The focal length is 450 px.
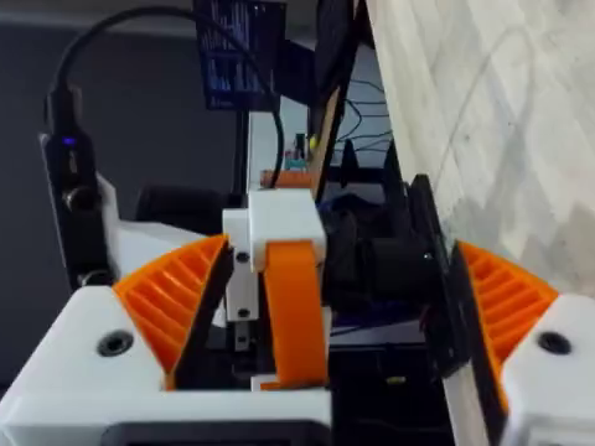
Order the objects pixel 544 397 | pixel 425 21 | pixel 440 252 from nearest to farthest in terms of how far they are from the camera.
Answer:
1. pixel 544 397
2. pixel 440 252
3. pixel 425 21

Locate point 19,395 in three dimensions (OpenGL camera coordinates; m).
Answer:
(-0.071, -0.044, -0.120)

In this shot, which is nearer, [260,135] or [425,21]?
[425,21]

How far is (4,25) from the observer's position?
2.640 meters

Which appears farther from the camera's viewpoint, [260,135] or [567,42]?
[260,135]

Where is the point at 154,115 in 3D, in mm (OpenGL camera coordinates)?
(-890, 671, -2882)

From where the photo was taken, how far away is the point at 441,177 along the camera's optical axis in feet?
1.426

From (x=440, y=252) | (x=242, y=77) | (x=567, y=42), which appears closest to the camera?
(x=567, y=42)

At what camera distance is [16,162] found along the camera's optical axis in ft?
7.406

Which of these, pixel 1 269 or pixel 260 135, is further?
pixel 260 135

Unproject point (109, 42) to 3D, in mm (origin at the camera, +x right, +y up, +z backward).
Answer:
(-1248, 1206, -3088)

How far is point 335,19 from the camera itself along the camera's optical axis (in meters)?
0.976

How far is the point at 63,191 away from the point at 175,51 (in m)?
3.139

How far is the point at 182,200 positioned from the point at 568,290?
0.879 ft

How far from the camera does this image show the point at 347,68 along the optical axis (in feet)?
3.293

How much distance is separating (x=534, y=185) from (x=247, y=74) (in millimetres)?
1999

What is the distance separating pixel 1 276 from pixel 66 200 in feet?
6.678

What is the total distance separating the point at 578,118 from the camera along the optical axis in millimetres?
247

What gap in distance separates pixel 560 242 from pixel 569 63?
10.5 cm

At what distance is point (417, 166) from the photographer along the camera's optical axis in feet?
1.650

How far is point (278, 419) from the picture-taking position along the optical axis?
0.108 metres

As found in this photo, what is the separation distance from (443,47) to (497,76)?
0.393ft

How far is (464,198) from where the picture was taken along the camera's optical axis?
0.388 meters
